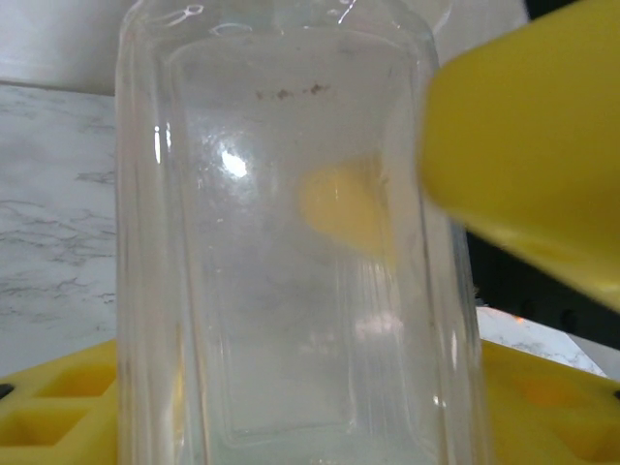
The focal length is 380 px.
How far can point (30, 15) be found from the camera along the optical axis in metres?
0.411

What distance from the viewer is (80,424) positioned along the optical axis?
0.181 ft

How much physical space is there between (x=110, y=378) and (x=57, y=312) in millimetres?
263

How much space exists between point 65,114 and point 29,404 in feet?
1.576

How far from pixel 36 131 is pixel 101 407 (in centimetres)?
45.0

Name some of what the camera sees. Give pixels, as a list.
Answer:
- bottle (292, 272)

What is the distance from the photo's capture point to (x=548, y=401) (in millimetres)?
63

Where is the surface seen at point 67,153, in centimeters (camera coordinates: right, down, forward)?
(-25.5, -8.2, 39.7)

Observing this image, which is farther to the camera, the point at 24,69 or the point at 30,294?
the point at 24,69

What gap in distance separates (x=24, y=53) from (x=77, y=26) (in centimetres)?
6.6

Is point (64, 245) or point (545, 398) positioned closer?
point (545, 398)

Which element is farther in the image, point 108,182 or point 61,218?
point 108,182

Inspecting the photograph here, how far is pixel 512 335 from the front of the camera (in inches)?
19.04

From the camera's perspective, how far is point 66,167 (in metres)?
0.384

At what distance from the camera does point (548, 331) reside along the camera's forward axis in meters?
0.525

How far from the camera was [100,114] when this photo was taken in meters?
0.465

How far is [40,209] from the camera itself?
33.6cm

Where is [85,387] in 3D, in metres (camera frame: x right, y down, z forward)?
(-0.039, 0.027, 0.066)
